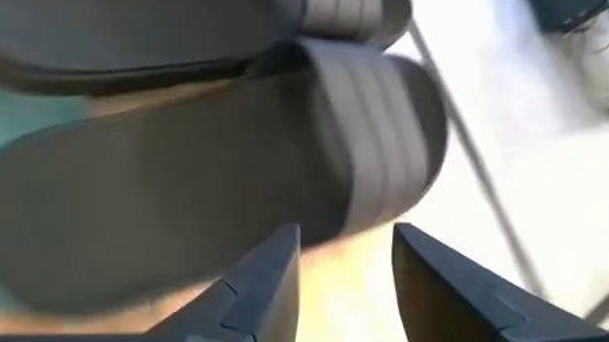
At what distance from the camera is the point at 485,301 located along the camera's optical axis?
0.067 meters

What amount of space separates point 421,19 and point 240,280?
2.296m

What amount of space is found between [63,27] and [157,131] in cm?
6.1

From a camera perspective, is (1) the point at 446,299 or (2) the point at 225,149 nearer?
(1) the point at 446,299

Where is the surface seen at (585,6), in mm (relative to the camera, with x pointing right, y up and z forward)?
(1636, 961, 2516)

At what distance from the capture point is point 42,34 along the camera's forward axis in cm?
19.1

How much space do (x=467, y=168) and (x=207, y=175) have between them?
1.954m

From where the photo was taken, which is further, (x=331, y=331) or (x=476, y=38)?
(x=476, y=38)

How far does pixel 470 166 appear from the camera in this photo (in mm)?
2008

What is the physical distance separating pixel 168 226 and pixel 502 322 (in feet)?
0.514

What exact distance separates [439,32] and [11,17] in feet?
7.360

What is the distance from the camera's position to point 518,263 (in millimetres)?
1958

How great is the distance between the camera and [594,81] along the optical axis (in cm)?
274.4

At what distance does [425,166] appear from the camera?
24.9 cm

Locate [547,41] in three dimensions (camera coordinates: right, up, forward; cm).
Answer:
(147.0, 78.5, 262.6)

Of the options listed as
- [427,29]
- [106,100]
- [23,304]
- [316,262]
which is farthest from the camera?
[427,29]

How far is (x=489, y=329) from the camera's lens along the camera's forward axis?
6.1 cm

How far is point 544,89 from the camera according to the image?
2.450 m

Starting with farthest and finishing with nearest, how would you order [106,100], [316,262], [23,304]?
[316,262]
[106,100]
[23,304]

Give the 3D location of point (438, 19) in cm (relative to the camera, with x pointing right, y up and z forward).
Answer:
(67.8, 76.7, 221.0)

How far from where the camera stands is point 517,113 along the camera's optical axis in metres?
2.276

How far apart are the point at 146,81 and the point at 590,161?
2820 millimetres

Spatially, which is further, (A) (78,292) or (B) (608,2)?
(B) (608,2)
